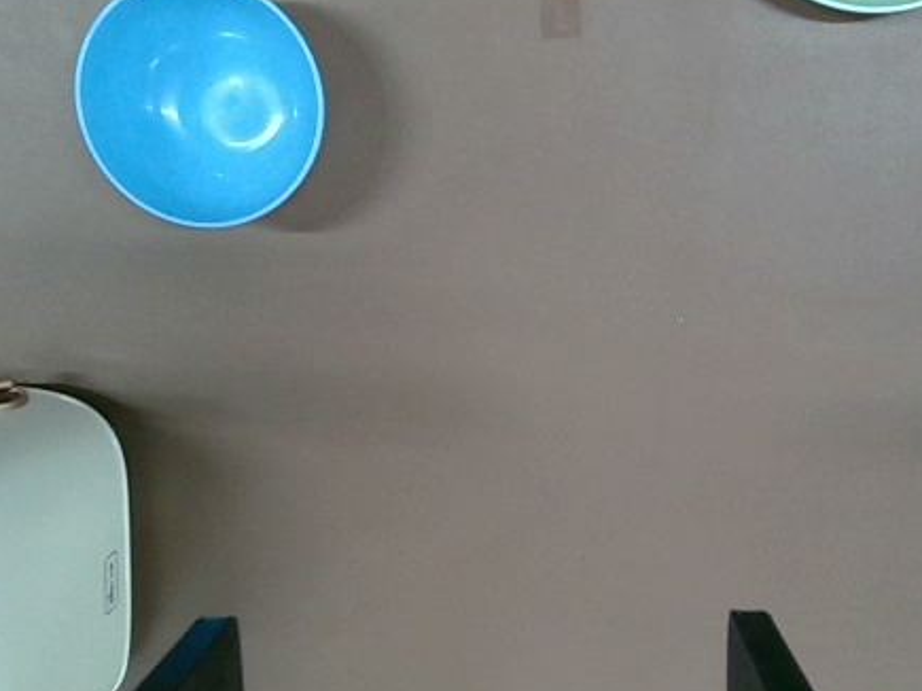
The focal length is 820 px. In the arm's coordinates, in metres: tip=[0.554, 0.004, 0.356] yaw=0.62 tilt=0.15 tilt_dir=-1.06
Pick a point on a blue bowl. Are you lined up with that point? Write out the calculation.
Blue bowl: pixel (202, 109)
Going straight down, the gripper lands at: (533, 283)
Gap right in the picture ≈ -0.195 m
Gap up in the picture ≈ 0.110 m
Picture right, in the arm's axes = (cos(yaw), sin(yaw)) = (cos(0.62), sin(0.62)) = (0.814, 0.581)
Picture up, in the arm's axes = (-sin(yaw), cos(yaw)) = (-0.581, 0.814)
Move = gap right × picture right + gap up × picture up = -0.195 × (0.814, 0.581) + 0.110 × (-0.581, 0.814) = (-0.223, -0.024) m
New position = tip + move = (0.554, 0.004) + (-0.223, -0.024) = (0.331, -0.020) m
Length of the move = √((-0.223)² + (-0.024)²) = 0.224 m
Lined up (within 0.02 m)? 0.224 ≥ 0.02, so no
